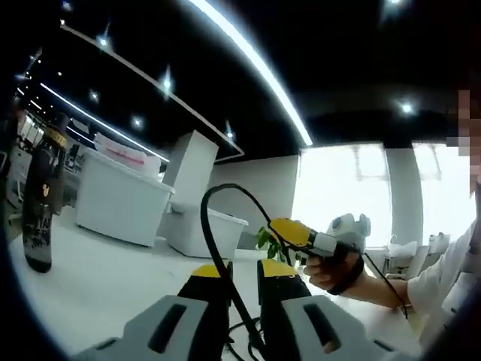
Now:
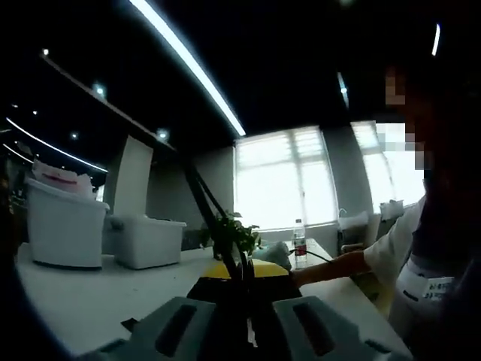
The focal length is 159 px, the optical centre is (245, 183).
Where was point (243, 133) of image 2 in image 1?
[309, 142]
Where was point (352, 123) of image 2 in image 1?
[413, 145]
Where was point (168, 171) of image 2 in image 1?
[230, 170]
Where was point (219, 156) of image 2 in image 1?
[284, 164]
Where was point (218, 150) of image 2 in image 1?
[283, 157]
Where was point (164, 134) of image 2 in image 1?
[230, 134]
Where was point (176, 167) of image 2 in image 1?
[238, 167]
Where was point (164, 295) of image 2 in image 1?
hidden
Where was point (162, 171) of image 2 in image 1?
[224, 169]
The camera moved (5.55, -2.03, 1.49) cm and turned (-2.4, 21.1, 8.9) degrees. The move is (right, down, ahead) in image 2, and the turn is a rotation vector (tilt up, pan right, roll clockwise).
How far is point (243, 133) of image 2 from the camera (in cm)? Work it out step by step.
In image 1: (309, 142)
Lens distortion: too large to triangulate
Depth: about 280.6 cm
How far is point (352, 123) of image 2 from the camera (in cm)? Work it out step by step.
In image 1: (413, 145)
Lens distortion: too large to triangulate
Depth: about 241.9 cm
